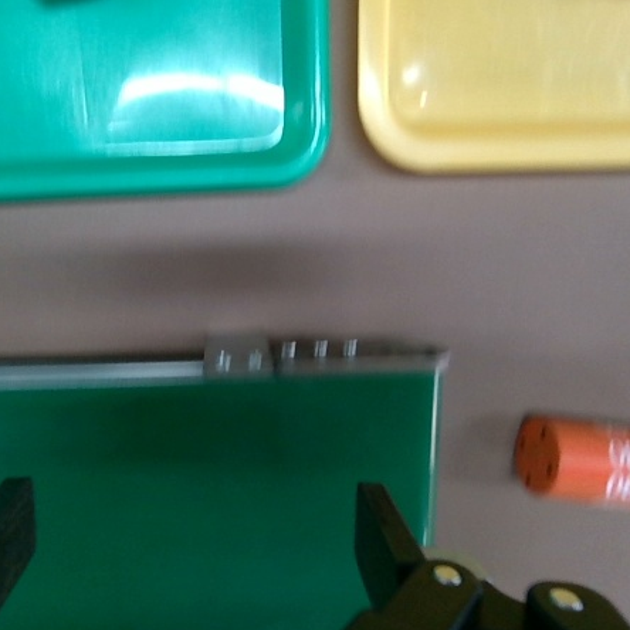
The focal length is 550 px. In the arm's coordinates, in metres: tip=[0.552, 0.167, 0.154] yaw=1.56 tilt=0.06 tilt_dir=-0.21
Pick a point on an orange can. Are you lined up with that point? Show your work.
Orange can: at (593, 463)
Where the gripper would land: (213, 393)
Error right in the image ≈ 0.208 m
Error up in the image ≈ -0.057 m
Image right, in the arm's axes = (cos(yaw), sin(yaw)) = (cos(1.56), sin(1.56)) = (0.011, 1.000)
Image up, in the arm's axes = (-sin(yaw), cos(yaw)) = (-1.000, 0.011)
Move = error right × image right + error up × image up = 0.208 × (0.011, 1.000) + (-0.057) × (-1.000, 0.011) = (0.059, 0.207) m
Goal = tip + move = (0.552, 0.167) + (0.059, 0.207) = (0.611, 0.374) m
Length of the move = √(0.059² + 0.207²) = 0.215 m
Lined up (within 0.02 m)? 0.215 ≥ 0.02, so no
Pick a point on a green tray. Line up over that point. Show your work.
Green tray: at (178, 80)
Where the gripper would land: (213, 393)
Error right in the image ≈ -0.019 m
Error up in the image ≈ 0.150 m
Image right, in the arm's axes = (cos(yaw), sin(yaw)) = (cos(1.56), sin(1.56)) = (0.011, 1.000)
Image up, in the arm's axes = (-sin(yaw), cos(yaw)) = (-1.000, 0.011)
Move = error right × image right + error up × image up = -0.019 × (0.011, 1.000) + 0.150 × (-1.000, 0.011) = (-0.150, -0.017) m
Goal = tip + move = (0.552, 0.167) + (-0.150, -0.017) = (0.402, 0.150) m
Length of the move = √((-0.150)² + (-0.017)²) = 0.151 m
Lined up to begin with (within 0.02 m)? 0.151 ≥ 0.02, so no
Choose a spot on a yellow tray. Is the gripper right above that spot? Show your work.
Yellow tray: at (521, 60)
Where the gripper would land: (213, 393)
Error right in the image ≈ 0.162 m
Error up in the image ≈ 0.159 m
Image right, in the arm's axes = (cos(yaw), sin(yaw)) = (cos(1.56), sin(1.56)) = (0.011, 1.000)
Image up, in the arm's axes = (-sin(yaw), cos(yaw)) = (-1.000, 0.011)
Move = error right × image right + error up × image up = 0.162 × (0.011, 1.000) + 0.159 × (-1.000, 0.011) = (-0.157, 0.164) m
Goal = tip + move = (0.552, 0.167) + (-0.157, 0.164) = (0.395, 0.331) m
Length of the move = √((-0.157)² + 0.164²) = 0.227 m
Lined up (within 0.02 m)? 0.227 ≥ 0.02, so no
